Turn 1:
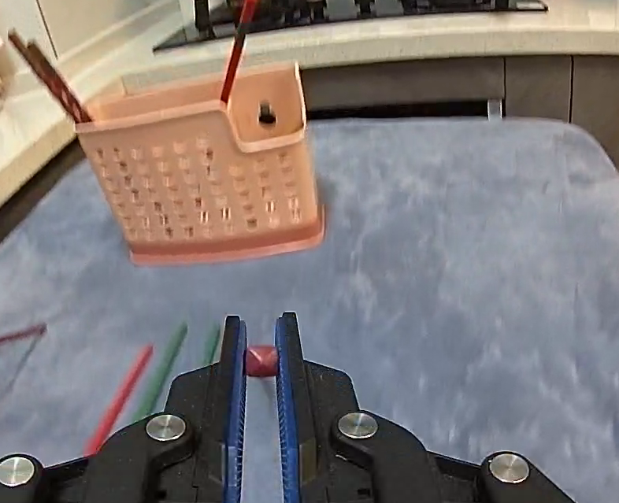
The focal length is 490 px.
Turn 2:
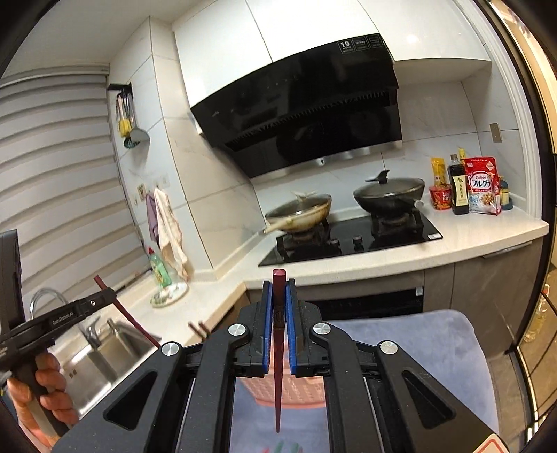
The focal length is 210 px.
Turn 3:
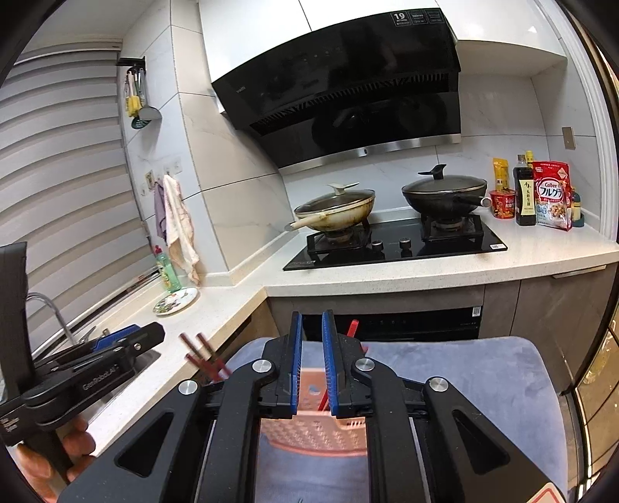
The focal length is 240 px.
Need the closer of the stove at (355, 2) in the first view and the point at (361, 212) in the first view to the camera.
point at (361, 212) in the first view
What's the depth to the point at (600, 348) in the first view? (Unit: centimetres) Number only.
28.8
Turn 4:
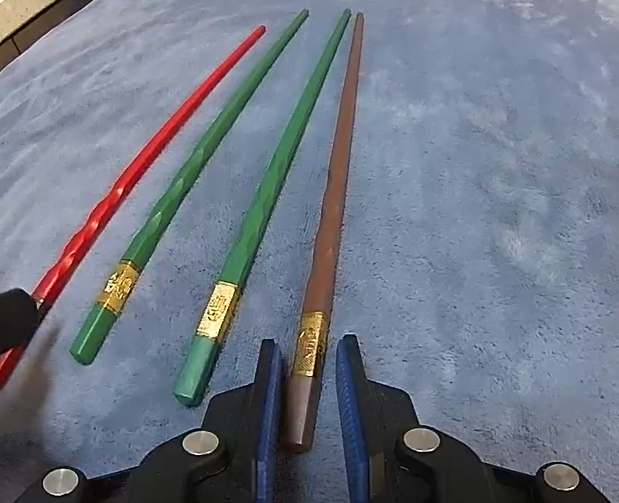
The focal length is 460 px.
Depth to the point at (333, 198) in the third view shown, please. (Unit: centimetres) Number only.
86.4
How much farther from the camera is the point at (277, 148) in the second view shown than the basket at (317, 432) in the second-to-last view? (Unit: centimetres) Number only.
81.9
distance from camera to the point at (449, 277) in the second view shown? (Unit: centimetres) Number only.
56.1
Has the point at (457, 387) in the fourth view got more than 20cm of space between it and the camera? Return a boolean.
False
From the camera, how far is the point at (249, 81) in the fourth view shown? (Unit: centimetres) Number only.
21.9
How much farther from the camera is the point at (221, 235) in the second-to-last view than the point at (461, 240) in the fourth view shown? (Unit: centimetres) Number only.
66.5
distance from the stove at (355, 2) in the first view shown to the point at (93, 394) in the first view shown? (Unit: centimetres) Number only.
77.9
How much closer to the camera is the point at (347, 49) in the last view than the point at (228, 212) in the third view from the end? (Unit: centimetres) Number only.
83.7
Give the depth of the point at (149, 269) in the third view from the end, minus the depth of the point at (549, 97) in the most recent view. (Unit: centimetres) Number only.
87.3
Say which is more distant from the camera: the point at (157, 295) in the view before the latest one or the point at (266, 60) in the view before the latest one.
point at (157, 295) in the view before the latest one
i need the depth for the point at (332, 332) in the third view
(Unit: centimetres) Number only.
10.0
